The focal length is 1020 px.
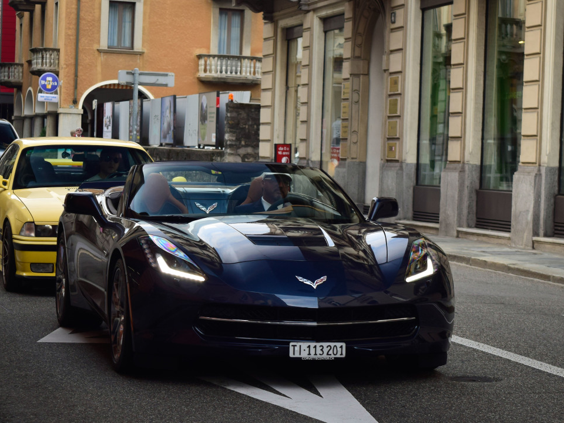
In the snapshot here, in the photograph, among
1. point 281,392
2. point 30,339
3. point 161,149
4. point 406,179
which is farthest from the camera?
point 161,149

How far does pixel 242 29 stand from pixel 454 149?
29090 mm

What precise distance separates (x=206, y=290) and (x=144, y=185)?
1.68 m

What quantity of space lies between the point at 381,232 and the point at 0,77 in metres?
52.8

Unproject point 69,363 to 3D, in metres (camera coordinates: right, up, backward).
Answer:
(-1.36, -0.97, -6.50)

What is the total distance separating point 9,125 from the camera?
63.8 ft

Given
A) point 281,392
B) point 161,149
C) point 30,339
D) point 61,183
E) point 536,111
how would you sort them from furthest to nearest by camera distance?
1. point 161,149
2. point 536,111
3. point 61,183
4. point 30,339
5. point 281,392

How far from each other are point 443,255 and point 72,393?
236 centimetres

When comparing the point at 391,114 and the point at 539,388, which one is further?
the point at 391,114

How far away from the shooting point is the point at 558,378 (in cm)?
622

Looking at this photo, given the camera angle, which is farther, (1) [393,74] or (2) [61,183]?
(1) [393,74]

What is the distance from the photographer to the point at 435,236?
756 inches

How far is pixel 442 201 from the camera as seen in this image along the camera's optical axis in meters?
19.3

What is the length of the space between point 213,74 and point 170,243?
136ft

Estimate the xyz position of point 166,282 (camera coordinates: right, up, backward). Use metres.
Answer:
(-0.64, -0.40, -5.64)

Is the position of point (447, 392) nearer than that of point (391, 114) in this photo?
Yes

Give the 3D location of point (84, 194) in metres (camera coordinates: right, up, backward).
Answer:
(-1.37, 0.12, -7.02)

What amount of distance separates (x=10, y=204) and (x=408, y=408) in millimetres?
5897

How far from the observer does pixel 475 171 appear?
1875 centimetres

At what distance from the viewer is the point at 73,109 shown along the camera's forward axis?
4566 centimetres

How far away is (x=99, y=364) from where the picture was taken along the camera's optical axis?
6461mm

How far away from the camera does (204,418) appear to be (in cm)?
506

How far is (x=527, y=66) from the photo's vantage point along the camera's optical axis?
1697cm
